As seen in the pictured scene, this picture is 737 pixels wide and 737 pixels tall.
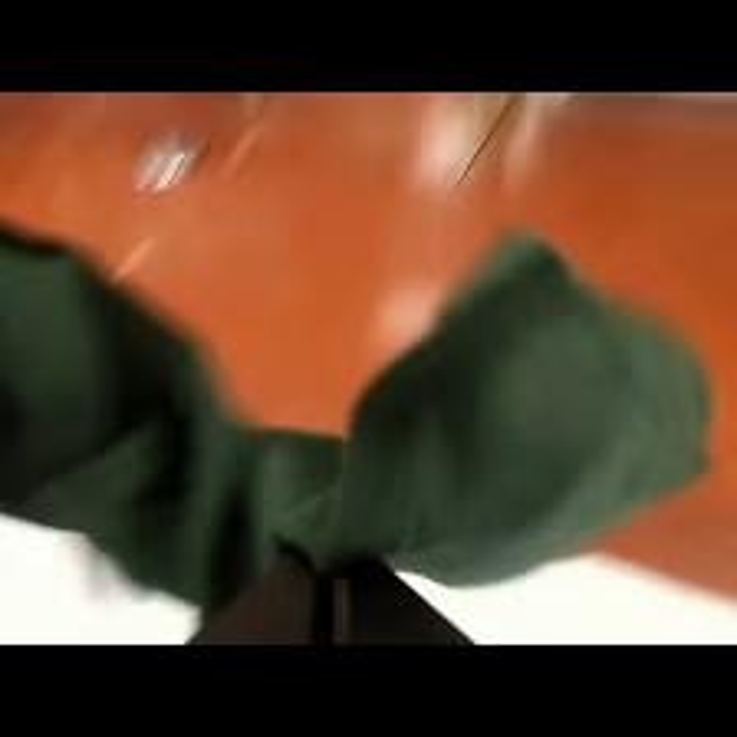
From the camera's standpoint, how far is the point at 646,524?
69.4 cm

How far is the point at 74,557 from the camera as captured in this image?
0.830 m

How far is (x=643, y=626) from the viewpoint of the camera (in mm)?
690

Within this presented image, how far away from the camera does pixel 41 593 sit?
0.808 m

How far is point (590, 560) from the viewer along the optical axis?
727mm

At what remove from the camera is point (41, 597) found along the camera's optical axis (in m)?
0.805

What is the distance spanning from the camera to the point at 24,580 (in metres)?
0.821

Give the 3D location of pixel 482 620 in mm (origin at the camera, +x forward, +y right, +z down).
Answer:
(724, 155, 203)

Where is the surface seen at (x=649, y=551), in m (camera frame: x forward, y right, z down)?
(0.697, 0.304, 0.131)

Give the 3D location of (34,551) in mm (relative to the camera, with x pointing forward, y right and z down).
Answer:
(843, -319, 158)

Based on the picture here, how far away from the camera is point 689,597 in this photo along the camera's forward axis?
2.271 ft

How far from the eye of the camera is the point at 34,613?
79.5 cm
